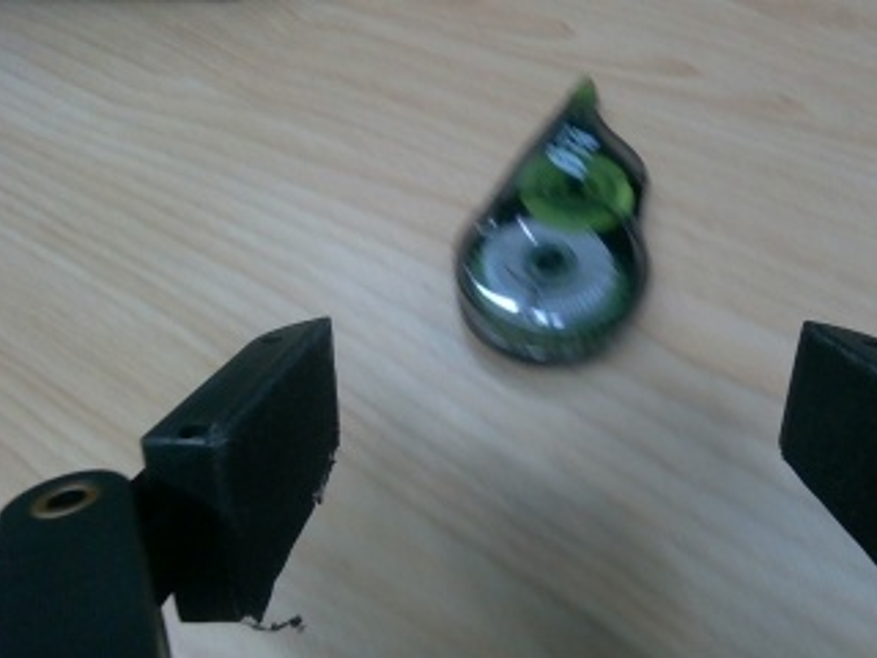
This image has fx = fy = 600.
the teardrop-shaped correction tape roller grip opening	4.7 centimeters.
